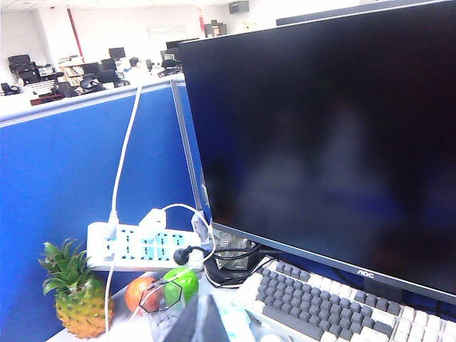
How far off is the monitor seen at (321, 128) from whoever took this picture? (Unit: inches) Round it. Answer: 17
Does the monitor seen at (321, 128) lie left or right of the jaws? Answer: right
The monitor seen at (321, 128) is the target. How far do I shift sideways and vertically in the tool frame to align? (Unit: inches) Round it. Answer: right 5 and down 4
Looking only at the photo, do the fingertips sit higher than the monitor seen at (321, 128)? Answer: no
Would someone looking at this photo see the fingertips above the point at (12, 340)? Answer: yes
